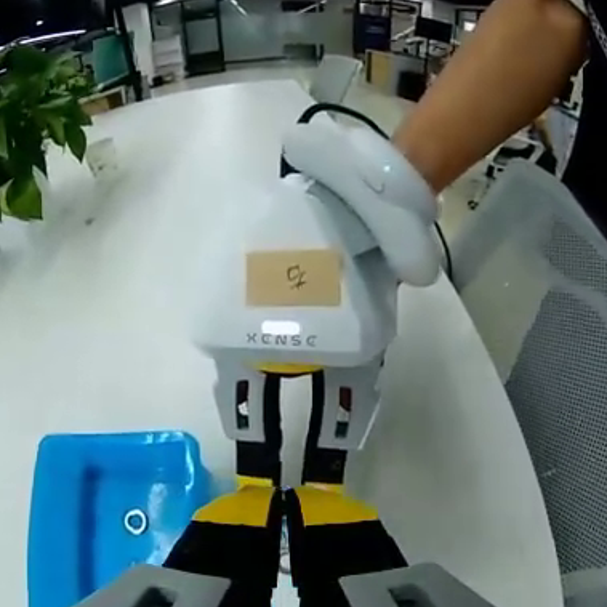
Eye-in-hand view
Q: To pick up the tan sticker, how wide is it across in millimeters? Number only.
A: 14
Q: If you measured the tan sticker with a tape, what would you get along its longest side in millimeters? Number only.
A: 25
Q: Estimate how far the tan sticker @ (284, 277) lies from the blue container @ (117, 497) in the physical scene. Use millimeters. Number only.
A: 220
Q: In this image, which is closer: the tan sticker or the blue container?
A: tan sticker
